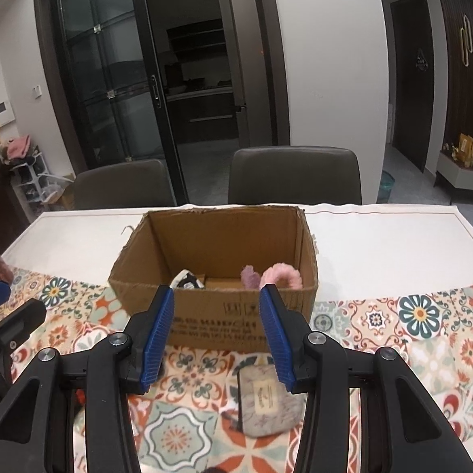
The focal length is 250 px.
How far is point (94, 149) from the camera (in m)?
1.700
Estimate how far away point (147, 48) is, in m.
1.165
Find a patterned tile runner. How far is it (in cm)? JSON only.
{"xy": [186, 431], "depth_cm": 23.4}
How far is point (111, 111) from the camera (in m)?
1.486
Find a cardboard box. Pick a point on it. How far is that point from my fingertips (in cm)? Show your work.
Where the fingertips would meet: pixel (218, 294), depth ~ 12.9 cm
Cardboard box: pixel (213, 243), depth ~ 39.0 cm
Forward = object depth - fingertip depth = 39.0 - 12.9 = 26.1 cm
Right of the fingertips ~ -0.6 cm
Down from the fingertips ~ -0.8 cm
Distance = sqrt(forward**2 + right**2 + down**2) = sqrt(26.1**2 + (-0.6)**2 + (-0.8)**2) = 26.1 cm
